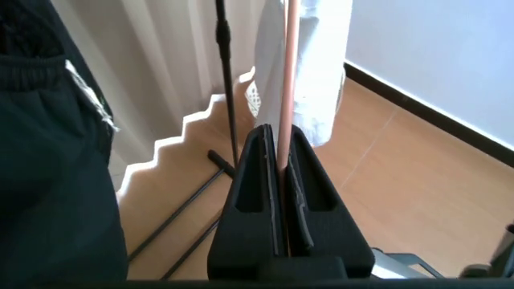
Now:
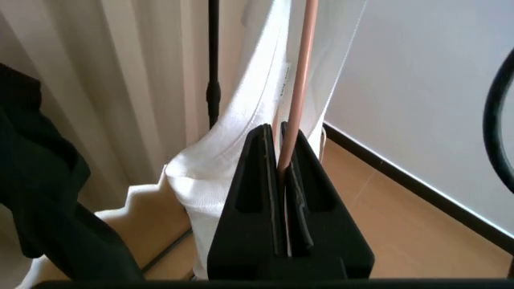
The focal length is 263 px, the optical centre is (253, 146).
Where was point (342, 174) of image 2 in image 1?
[362, 113]
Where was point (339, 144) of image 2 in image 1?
[360, 82]
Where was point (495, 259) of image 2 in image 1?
out of view
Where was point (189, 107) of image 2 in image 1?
[200, 55]
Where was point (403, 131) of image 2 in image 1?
[428, 61]
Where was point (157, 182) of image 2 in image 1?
[178, 134]
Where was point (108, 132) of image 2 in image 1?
[124, 87]
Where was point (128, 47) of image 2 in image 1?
out of view
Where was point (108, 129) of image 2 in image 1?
[124, 84]
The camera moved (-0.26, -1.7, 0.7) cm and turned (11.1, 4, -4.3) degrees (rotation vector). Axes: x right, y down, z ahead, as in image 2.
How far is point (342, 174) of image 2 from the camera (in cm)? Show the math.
Same point in image 1: (362, 113)
Lens distortion: small
Without the rotation = (362, 113) rotated by (-11.1, -4, 4.3) degrees = (341, 172)
Disparity in y = 172 - 174 = -2 px, too small to triangulate
Estimated depth ~ 154.2 cm
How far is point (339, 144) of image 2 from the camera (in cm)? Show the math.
Same point in image 1: (360, 82)
Lens distortion: small
Without the rotation = (360, 82) rotated by (-11.1, -4, 4.3) degrees = (339, 142)
Disparity in y = 142 - 144 = -2 px, too small to triangulate
Estimated depth ~ 167.2 cm
